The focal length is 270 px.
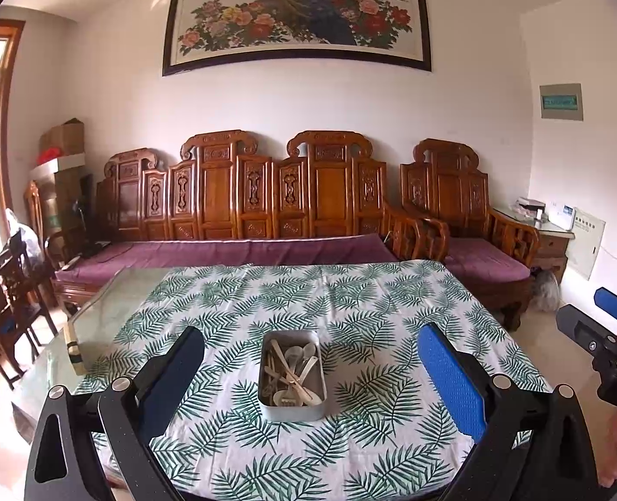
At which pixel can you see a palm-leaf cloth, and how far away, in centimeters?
[312, 300], 79.6 centimeters

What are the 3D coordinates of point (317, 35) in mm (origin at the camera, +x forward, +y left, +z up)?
(1285, -54, 1362)

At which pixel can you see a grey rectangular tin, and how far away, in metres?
[293, 376], 0.496 metres

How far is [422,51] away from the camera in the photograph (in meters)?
1.300

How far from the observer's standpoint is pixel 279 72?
55.12 inches

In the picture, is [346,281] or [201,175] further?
[201,175]

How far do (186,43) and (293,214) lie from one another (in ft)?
4.715

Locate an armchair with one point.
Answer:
(477, 256)

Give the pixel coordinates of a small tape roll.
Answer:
(74,350)

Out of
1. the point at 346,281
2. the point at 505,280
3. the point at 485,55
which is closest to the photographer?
the point at 346,281

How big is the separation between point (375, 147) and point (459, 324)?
127.2 centimetres

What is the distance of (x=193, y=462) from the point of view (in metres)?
0.310

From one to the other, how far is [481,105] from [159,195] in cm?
238.0

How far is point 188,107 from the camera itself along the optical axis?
1455 mm

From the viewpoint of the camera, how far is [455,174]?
5.147 ft

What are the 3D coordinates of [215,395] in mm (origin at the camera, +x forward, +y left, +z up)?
(458, 188, -293)

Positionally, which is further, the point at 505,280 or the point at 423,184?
the point at 423,184

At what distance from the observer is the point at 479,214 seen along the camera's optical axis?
1604 mm

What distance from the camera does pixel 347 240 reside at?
1.553m

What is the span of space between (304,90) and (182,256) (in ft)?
4.043

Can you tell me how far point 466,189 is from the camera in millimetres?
1583
